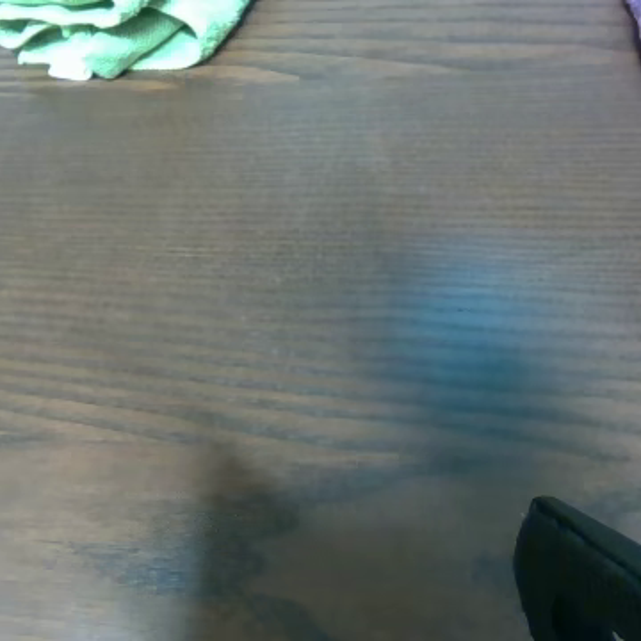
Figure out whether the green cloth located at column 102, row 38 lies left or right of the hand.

Easy: left.

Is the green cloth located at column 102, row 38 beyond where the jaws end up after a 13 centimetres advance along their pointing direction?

yep

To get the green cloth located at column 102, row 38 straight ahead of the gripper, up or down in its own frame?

It's up in the gripper's frame.

